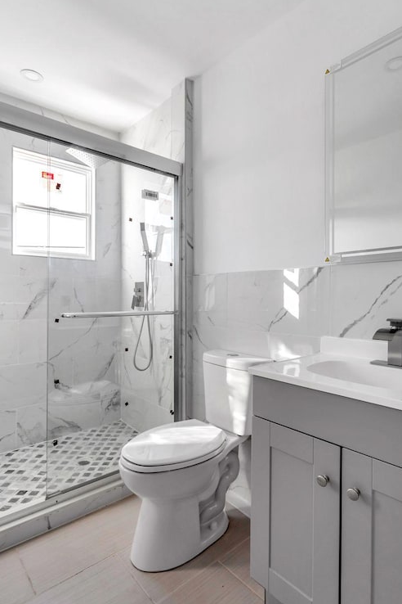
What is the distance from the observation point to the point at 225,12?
1.67 m

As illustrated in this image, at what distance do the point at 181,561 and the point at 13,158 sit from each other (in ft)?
8.49

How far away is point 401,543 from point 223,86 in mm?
2151

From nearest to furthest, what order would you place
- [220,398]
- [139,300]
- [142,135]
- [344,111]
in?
[344,111] < [220,398] < [139,300] < [142,135]

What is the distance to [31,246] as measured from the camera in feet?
8.29

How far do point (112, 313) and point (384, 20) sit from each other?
179 centimetres

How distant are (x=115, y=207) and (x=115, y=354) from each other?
84 centimetres

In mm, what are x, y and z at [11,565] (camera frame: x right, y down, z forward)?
(-785, 1082, 1508)

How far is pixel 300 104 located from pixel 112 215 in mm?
1119

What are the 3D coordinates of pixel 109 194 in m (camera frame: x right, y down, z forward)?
(-0.51, -0.61, 1.99)

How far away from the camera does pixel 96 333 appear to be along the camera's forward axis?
196 centimetres

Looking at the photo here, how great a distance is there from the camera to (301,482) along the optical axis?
3.55ft

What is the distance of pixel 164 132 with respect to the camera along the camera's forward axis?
7.99ft

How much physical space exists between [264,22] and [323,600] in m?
2.32

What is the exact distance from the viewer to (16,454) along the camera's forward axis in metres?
2.43

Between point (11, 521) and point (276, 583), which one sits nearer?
point (276, 583)

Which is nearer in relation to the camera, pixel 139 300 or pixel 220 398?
pixel 220 398

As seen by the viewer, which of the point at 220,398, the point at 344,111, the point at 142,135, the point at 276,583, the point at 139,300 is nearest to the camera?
the point at 276,583

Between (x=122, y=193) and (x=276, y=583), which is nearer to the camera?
(x=276, y=583)

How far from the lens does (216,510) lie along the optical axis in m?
1.68

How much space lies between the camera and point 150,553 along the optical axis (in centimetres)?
147

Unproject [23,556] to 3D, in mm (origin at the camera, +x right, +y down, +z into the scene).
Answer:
(-760, 1082, 1559)

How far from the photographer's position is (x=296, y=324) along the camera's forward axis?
1.63 m
